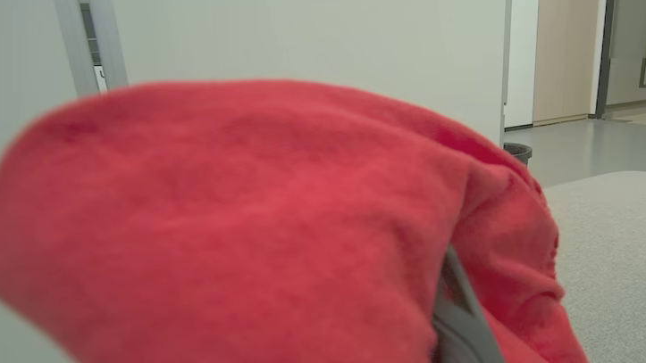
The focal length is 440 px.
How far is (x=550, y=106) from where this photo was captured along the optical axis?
3.66 meters

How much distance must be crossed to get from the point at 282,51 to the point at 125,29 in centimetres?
28.9

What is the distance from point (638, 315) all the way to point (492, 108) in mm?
932

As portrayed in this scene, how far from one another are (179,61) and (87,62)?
0.15m

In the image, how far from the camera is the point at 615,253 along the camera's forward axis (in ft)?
1.69

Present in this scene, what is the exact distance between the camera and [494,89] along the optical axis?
1.24 m

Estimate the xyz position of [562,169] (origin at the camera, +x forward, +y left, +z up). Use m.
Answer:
(2.355, -1.379, 0.077)

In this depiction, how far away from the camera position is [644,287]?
1.449ft

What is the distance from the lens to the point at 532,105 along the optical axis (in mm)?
3565

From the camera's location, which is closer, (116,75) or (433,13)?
(116,75)

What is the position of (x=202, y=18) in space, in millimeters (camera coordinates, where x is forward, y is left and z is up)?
(893, 224, 308)

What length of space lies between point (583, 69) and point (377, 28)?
3573 mm

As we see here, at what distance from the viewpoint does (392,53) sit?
1.07 m

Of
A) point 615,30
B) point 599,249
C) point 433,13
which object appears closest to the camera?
point 599,249

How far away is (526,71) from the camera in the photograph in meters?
3.42

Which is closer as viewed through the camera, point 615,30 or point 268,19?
point 268,19

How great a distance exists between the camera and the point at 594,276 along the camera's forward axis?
47.1 cm
